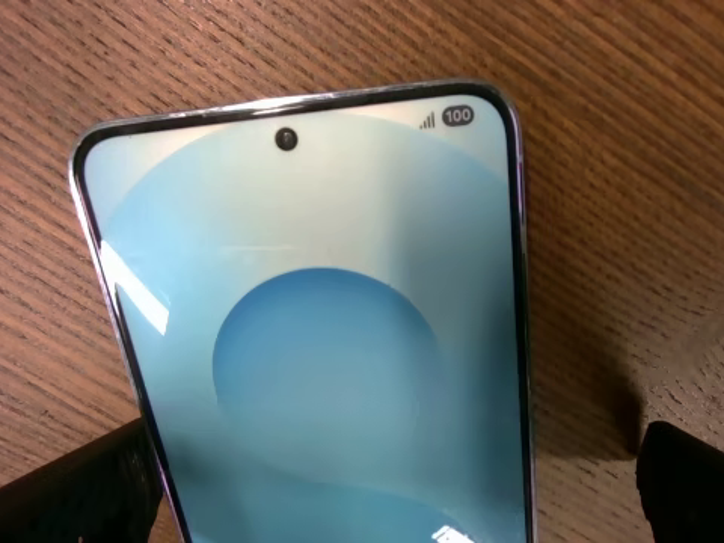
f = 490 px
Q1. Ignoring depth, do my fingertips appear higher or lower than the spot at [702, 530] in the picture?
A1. The fingertips are higher in the picture.

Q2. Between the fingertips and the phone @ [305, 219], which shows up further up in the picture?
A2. In the picture, the phone @ [305, 219] appears further up.

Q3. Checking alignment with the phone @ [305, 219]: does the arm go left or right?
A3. Easy: left.

